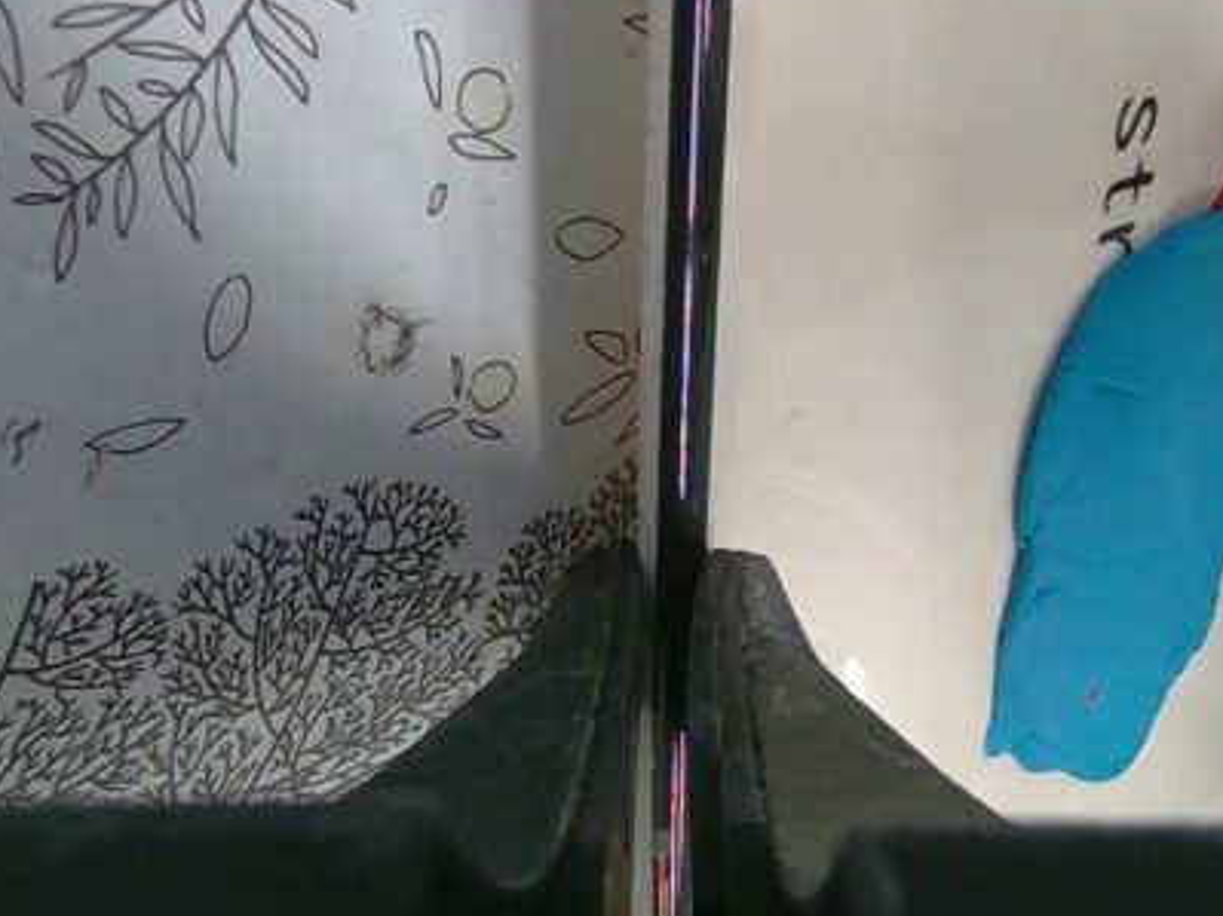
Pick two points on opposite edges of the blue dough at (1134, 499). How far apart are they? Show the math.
True size ≈ 10.9 cm
Edges: (1061, 769), (1213, 213)
Apparent size = √((1213 - 1061)² + (769 - 213)²) = 576 px
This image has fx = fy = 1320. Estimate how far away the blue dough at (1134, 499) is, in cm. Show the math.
Depth = focal length · true size / apparent size = 1320 · 10.9 / 576 = 25.0 cm
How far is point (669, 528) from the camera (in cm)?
14.8
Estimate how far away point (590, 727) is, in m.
0.09
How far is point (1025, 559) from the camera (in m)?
0.22
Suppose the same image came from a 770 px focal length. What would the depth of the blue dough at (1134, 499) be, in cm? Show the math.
Depth = focal length · true size / apparent size = 770 · 10.9 / 576 = 14.6 cm
